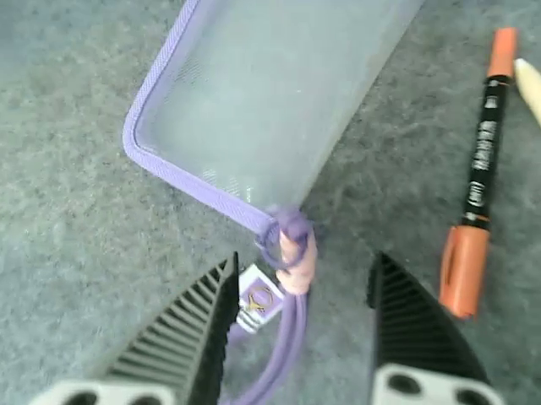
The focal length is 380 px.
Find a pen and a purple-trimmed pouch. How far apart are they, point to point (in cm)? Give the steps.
Pen: pixel (467, 248), depth ≈ 17.6 cm
Purple-trimmed pouch: pixel (254, 88), depth ≈ 22.7 cm
Gap in the image plane ≈ 13.4 cm
Depth gap = 22.7 - 17.6 = 5.1 cm
Total distance = sqrt(gap in the image plane^2 + depth gap^2) = sqrt(13.4^2 + 5.1^2) = 14.3 cm
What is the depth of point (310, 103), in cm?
21.7
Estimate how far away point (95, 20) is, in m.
0.27
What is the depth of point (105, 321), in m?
0.23
